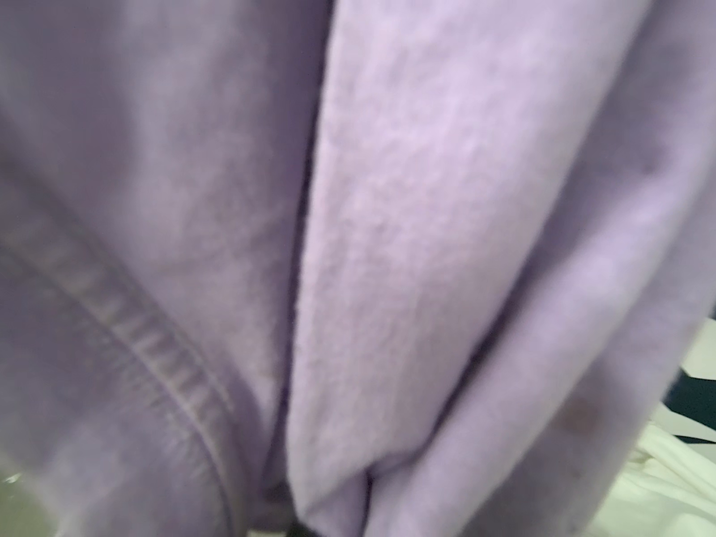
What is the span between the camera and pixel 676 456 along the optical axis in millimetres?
227

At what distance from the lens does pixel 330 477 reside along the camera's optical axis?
61mm

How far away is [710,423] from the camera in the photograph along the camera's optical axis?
0.968ft

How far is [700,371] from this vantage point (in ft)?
1.001

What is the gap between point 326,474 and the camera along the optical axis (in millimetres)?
61

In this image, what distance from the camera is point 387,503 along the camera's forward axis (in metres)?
0.062

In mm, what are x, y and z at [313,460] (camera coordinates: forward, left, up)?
(61, 9, -36)

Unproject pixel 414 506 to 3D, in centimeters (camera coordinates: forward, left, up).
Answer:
(5.8, -1.1, -4.3)

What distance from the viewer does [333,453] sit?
0.061 metres

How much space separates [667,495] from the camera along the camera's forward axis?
186 mm

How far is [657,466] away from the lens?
0.210 metres
